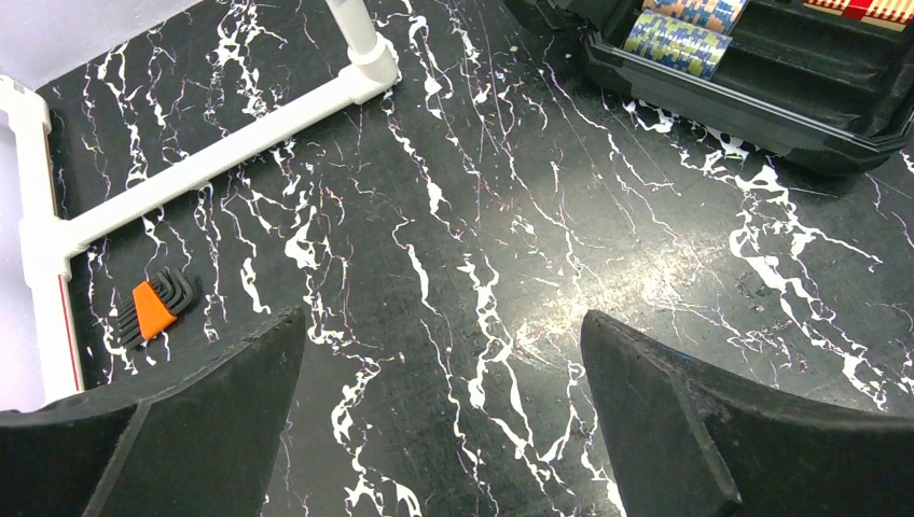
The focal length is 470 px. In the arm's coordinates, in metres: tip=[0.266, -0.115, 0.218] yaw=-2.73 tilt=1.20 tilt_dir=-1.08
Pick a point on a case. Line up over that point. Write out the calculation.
Case: at (807, 92)
Going straight down, the gripper lands at: (502, 373)
Error right in the picture ≈ 0.230 m
Error up in the picture ≈ 0.192 m
Picture right, in the arm's axes = (cos(yaw), sin(yaw)) = (cos(-2.73), sin(-2.73)) = (-0.916, -0.400)
Picture up, in the arm's axes = (-sin(yaw), cos(yaw)) = (0.400, -0.916)
Move = error right * picture right + error up * picture up = 0.230 * (-0.916, -0.400) + 0.192 * (0.400, -0.916) = (-0.134, -0.268) m
New position = tip + move = (0.266, -0.115) + (-0.134, -0.268) = (0.132, -0.383) m
Length of the move = sqrt((-0.134)^2 + (-0.268)^2) = 0.300 m
Lined up before moving (within 0.02 m)? 0.300 >= 0.02, so no
